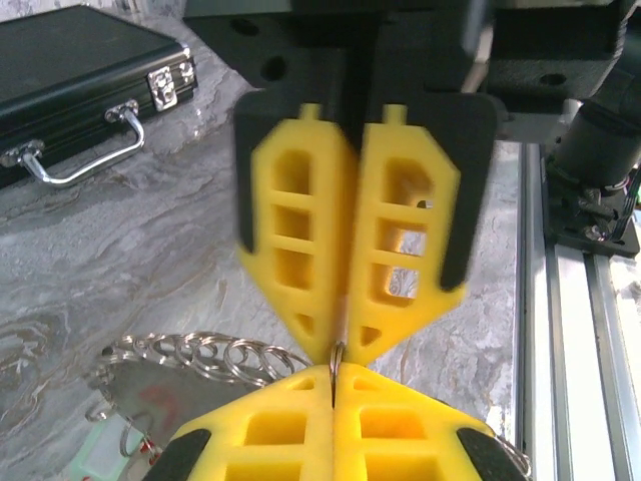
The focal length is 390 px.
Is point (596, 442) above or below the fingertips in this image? below
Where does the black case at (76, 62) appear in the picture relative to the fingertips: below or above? above
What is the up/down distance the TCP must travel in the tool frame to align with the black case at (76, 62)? 6.6 cm up
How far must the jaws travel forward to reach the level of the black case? 33.6 cm
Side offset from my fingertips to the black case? 24.3 cm left
